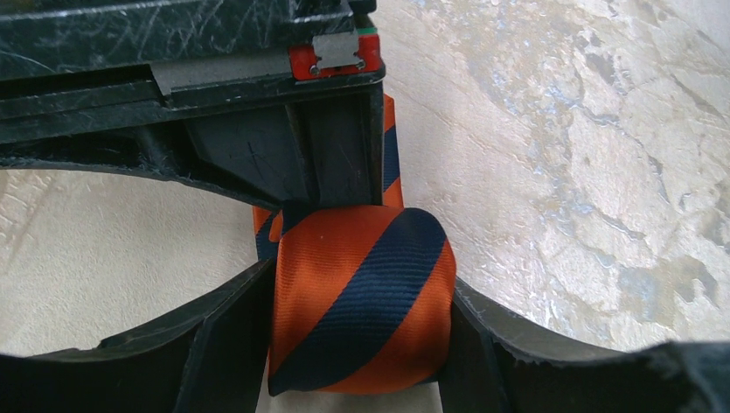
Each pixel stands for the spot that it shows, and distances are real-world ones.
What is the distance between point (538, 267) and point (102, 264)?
0.19 metres

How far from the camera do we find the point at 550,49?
0.21 meters

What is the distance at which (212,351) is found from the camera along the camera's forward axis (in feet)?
0.28

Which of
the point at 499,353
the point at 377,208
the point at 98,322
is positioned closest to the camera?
the point at 499,353

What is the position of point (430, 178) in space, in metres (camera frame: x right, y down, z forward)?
(0.031, -0.013, 0.180)

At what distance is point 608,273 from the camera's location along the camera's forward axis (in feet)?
0.55

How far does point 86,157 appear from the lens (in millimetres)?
97

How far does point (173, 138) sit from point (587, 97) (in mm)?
204

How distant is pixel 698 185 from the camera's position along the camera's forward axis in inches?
7.36

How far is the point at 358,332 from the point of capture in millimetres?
102

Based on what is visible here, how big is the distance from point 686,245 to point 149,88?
0.22 meters

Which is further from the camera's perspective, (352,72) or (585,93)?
(585,93)

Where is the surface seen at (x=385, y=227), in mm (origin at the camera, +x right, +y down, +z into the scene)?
(6, 6, 115)

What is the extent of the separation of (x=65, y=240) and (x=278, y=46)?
148 mm

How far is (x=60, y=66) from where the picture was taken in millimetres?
71

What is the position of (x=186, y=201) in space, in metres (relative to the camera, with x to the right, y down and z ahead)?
(-0.080, -0.002, 0.170)

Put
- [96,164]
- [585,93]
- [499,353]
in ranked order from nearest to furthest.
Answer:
[499,353], [96,164], [585,93]

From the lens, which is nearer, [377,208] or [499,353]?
[499,353]

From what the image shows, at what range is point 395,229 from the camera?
4.49 inches

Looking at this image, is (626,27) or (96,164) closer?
(96,164)

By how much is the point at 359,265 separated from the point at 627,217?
0.15m

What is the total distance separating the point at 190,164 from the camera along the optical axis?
4.30 inches

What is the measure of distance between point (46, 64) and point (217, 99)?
30mm
